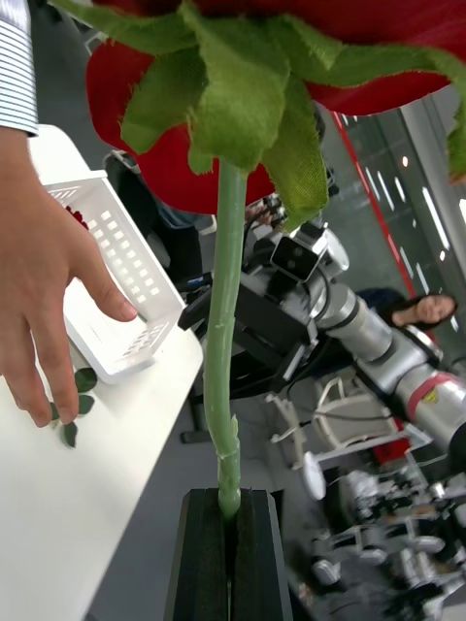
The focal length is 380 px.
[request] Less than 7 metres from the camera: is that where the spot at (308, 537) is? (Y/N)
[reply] Y
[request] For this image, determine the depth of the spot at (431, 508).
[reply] 2.38 metres
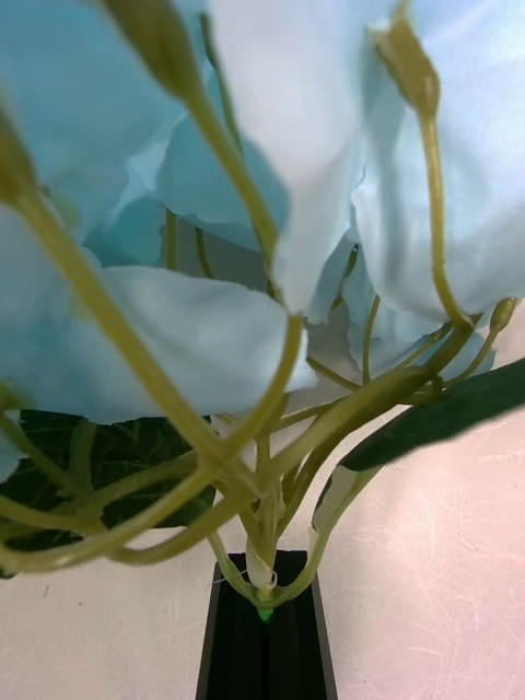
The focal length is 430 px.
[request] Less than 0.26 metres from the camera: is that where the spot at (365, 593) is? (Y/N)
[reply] Y
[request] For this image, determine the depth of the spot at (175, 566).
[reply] 0.12 metres
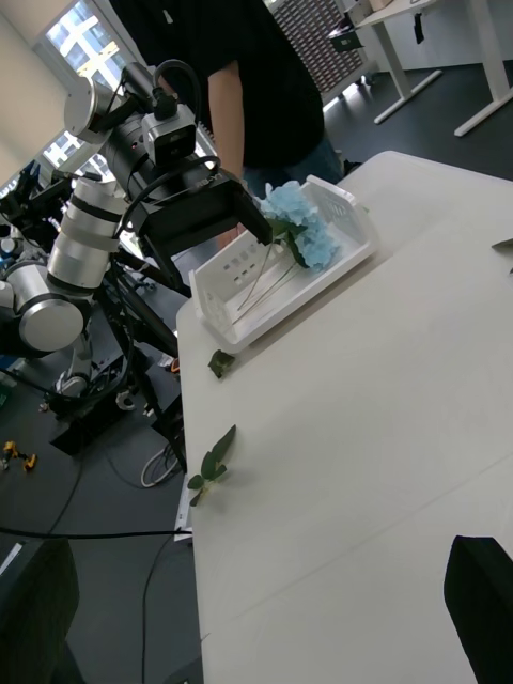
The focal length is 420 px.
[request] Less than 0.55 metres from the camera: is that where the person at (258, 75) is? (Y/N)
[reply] N
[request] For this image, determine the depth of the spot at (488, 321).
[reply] 0.55 metres
